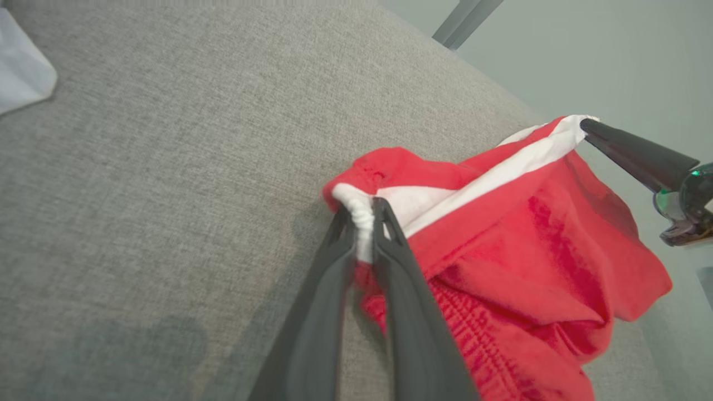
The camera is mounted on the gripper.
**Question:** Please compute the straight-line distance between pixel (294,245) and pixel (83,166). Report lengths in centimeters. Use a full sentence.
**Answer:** A string stretched from pixel (294,245) to pixel (83,166) would measure 7.7 centimetres.

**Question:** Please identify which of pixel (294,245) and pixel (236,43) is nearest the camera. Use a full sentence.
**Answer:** When pixel (294,245) and pixel (236,43) are compared by distance to the camera, the closer is pixel (294,245).

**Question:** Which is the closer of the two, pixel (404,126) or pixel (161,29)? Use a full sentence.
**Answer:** Weighing pixel (404,126) against pixel (161,29) for camera distance, the nearer is pixel (161,29).

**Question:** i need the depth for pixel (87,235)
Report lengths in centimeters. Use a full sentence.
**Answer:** From the lens, pixel (87,235) is about 8.1 centimetres away.

